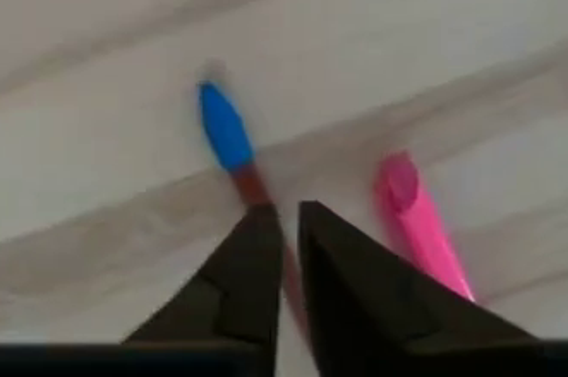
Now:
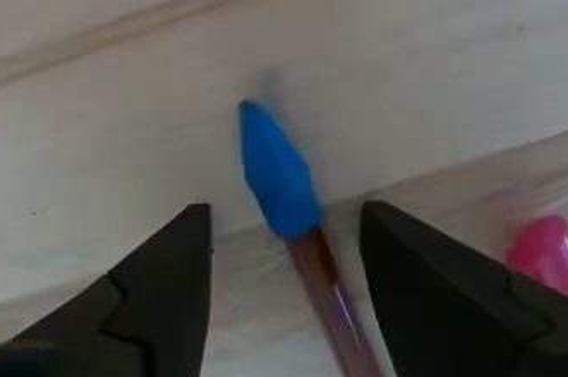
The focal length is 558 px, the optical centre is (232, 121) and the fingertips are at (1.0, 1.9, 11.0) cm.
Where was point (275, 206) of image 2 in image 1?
[223, 150]
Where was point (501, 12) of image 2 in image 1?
[361, 25]
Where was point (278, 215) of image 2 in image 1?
[225, 155]
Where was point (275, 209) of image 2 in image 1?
[223, 152]
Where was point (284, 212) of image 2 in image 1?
[229, 153]
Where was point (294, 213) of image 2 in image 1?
[235, 154]
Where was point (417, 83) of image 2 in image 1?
[314, 68]
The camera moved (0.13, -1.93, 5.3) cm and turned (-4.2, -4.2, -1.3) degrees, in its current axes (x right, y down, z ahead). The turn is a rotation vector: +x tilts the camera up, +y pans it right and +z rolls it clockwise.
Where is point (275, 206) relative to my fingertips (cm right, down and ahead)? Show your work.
In image 1: (223, 150)
Lens distortion: small
Without the rotation = (223, 150) rotated by (4.2, 4.2, 1.3) degrees = (264, 109)
Parallax in y = 109 − 206 = -97 px
Pixels from centre = 109 − 121 = -12 px
Depth = (focal length × move down − pixels from centre × move ahead) / parallax = (558 × (-1.93) − (-12) × 5.3) / (-97) = (-1076.94 − (-63.6)) / (-97) = -1013.34 / (-97) = 10.4 cm
Right of the camera = (x − centre x) × depth / focal length = (275 − 232) × 10.4 / 558 = 0.8 cm
Down from the camera = (y − centre y) × depth / focal length = (206 − 121) × 10.4 / 558 = 1.6 cm
Offset = (right, down, depth) − fingertips = (0.8, 1.6, 10.4) − (1.0, 1.9, 11.0) = (-0.2, -0.3, -0.6) cm
Between the fingers? yes
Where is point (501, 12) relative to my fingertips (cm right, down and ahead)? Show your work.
In image 1: (361, 25)
Lens distortion: small
Without the rotation = (361, 25) rotated by (4.2, 4.2, 1.3) degrees = (410, -17)
Parallax in x = 410 − 501 = -91 px
Pixels from centre = 410 − 232 = 178 px
Depth = (focal length × move right − pixels from centre × move ahead) / parallax = (558 × 0.13 − 178 × 5.3) / (-91) = (72.54 − 943.4) / (-91) = -870.86 / (-91) = 9.6 cm
Right of the camera = (x − centre x) × depth / focal length = (501 − 232) × 9.6 / 558 = 4.6 cm
Down from the camera = (y − centre y) × depth / focal length = (12 − 121) × 9.6 / 558 = -1.9 cm
Offset = (right, down, depth) − fingertips = (4.6, -1.9, 9.6) − (1.0, 1.9, 11.0) = (3.6, -3.8, -1.4) cm
Between the fingers? no
